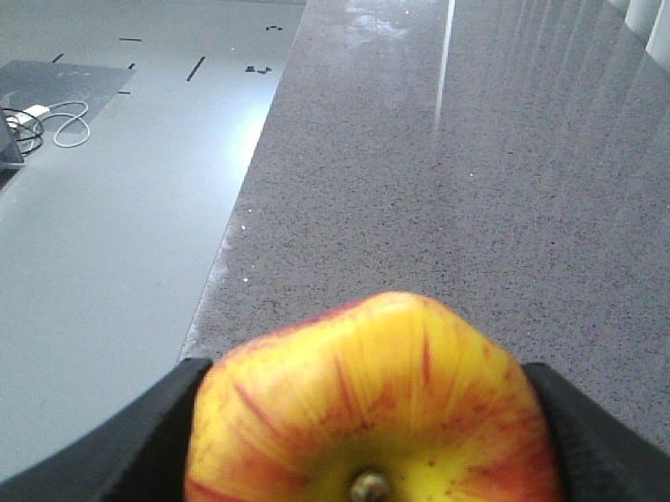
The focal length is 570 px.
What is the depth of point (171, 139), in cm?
238.3
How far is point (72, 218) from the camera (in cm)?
198.4
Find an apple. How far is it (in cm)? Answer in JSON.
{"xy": [372, 428], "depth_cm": 9.1}
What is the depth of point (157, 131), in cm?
242.5
